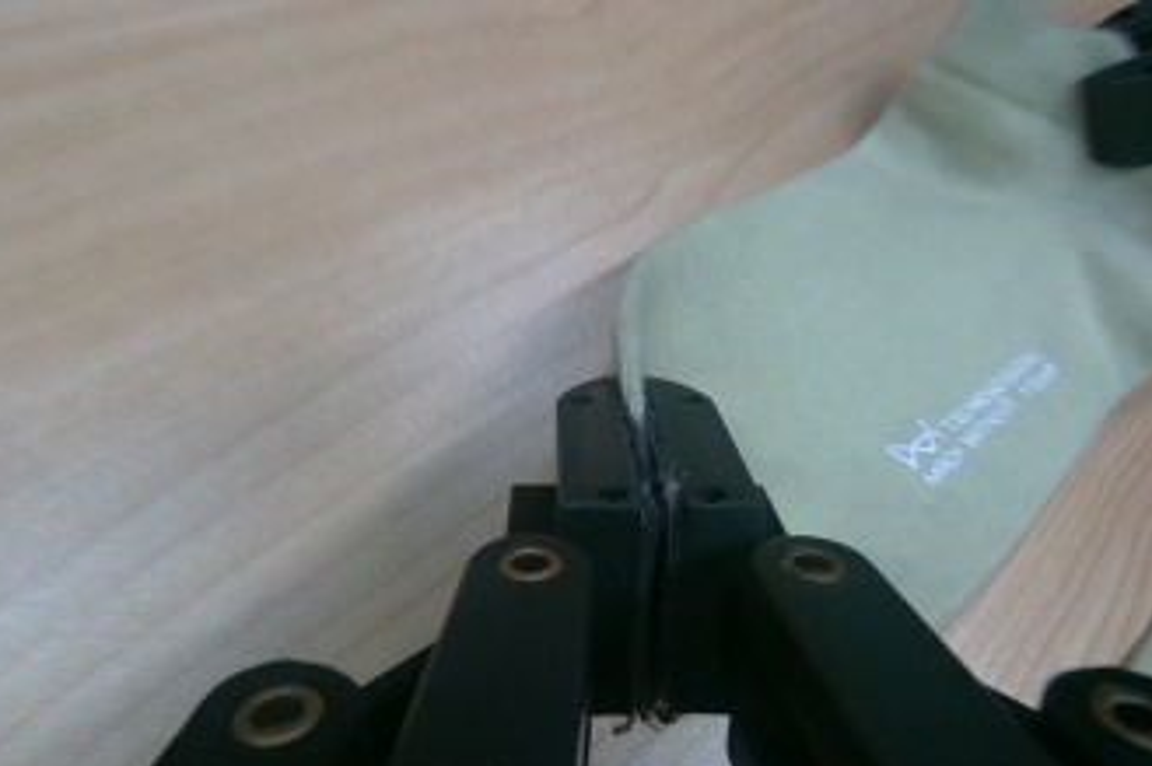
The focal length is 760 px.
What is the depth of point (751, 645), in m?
0.073
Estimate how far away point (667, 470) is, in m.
0.086
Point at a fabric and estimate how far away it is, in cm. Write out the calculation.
Pixel: (919, 309)
Edge pixels: (831, 165), (1082, 447)
Size in pixels = sqrt((1082 - 831)^2 + (447 - 165)^2) = 378 px
Real size: about 7.7 cm
Depth = focal length * real size / size in pixels = 760 * 7.7 / 378 = 15.5 cm
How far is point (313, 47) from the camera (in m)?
0.154
